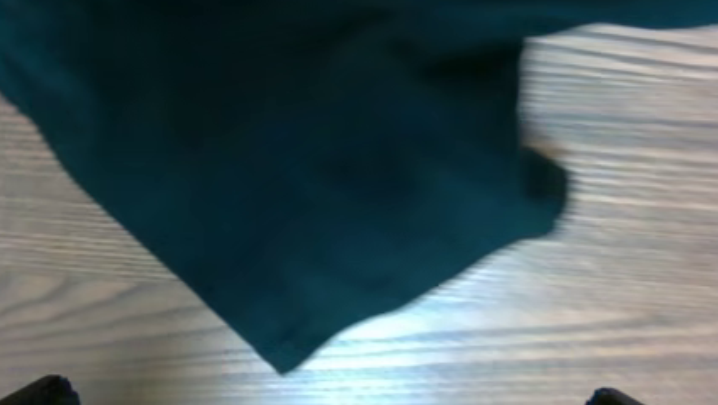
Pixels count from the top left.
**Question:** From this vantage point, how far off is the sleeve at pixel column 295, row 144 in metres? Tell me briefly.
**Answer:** The sleeve at pixel column 295, row 144 sits about 0.200m away.

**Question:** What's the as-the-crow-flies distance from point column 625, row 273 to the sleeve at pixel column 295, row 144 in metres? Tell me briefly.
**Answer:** The distance is about 0.144m.

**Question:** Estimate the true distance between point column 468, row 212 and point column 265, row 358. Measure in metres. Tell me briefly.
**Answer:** Straight line: 0.122m.

